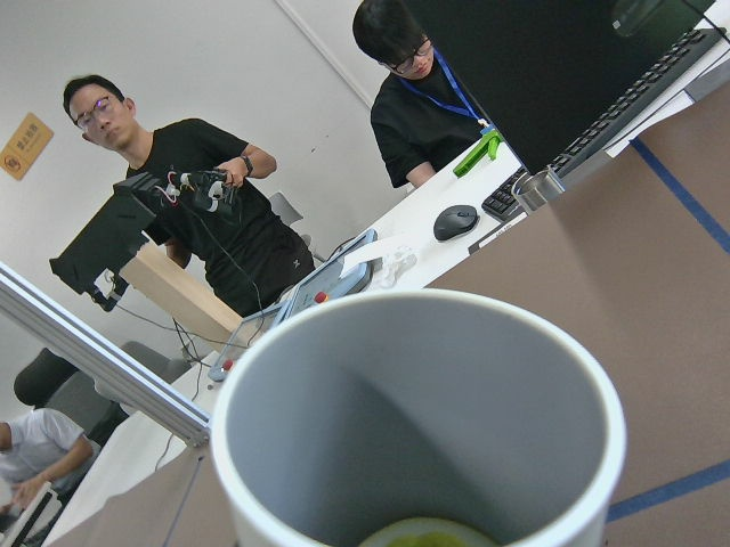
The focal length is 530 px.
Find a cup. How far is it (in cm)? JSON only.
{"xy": [381, 409], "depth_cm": 15.0}
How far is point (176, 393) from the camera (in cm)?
88.1
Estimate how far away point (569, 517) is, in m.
0.09
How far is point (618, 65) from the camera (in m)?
0.62
